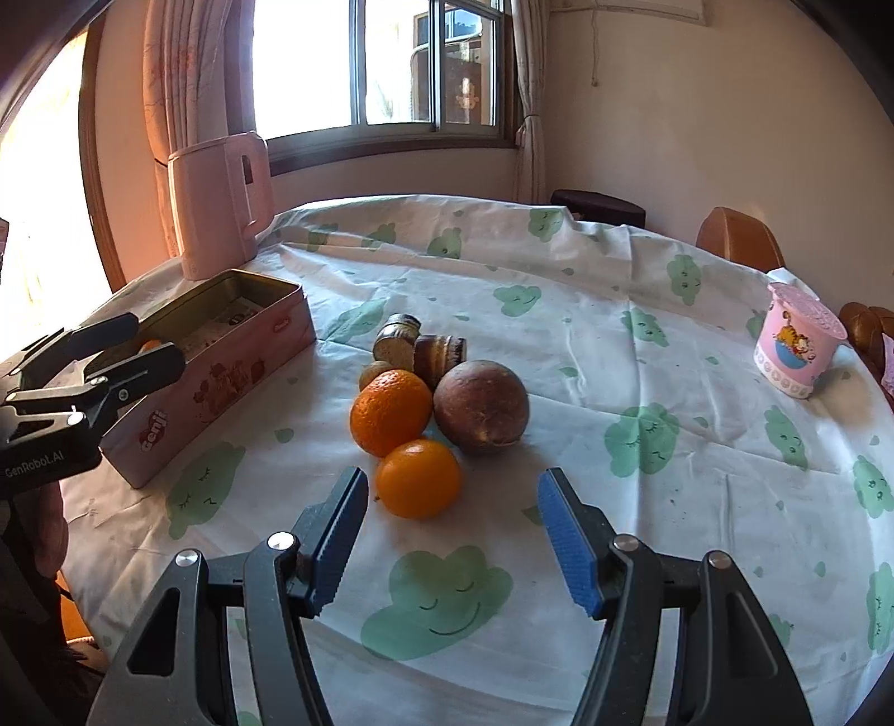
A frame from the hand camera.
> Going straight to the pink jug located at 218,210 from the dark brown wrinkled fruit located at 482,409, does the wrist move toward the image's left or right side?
left
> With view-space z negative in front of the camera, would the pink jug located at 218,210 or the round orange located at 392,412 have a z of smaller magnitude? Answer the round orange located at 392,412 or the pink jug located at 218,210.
the round orange
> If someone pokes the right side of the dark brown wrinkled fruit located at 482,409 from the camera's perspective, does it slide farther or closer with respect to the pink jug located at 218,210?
closer
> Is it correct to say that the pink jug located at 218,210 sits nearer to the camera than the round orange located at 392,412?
no
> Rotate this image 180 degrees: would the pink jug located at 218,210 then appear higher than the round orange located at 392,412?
no
